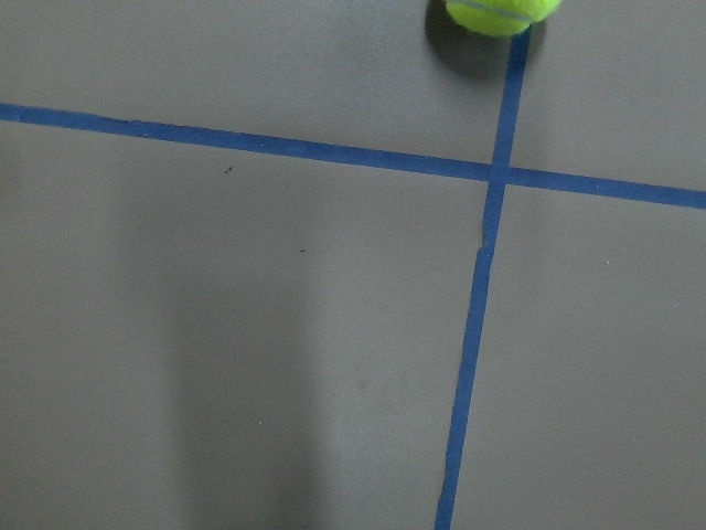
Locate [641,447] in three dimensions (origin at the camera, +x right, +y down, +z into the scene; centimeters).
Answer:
(17.7, 11.4, 31.3)

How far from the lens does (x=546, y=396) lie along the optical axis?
12.27 inches

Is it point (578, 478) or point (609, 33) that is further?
point (578, 478)

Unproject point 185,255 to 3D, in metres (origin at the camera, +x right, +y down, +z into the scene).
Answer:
(-0.102, -0.005, 0.309)

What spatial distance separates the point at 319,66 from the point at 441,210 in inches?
4.31

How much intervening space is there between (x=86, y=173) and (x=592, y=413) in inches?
13.35

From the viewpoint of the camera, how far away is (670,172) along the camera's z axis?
0.296m

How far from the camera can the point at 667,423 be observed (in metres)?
0.311

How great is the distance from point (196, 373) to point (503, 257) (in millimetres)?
200

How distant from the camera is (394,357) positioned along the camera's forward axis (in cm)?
31.2

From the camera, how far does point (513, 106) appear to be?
0.964 ft

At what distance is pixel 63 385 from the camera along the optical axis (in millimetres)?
320

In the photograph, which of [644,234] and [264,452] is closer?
[644,234]

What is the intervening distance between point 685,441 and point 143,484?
340 mm

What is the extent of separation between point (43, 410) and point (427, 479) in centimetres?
24.6

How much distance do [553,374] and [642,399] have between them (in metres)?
0.057

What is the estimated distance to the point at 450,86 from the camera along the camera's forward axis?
294 mm

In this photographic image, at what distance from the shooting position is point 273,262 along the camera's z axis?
0.308 metres

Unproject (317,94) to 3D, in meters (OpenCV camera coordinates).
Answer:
(-0.022, -0.098, 0.297)

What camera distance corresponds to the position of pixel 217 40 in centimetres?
29.5
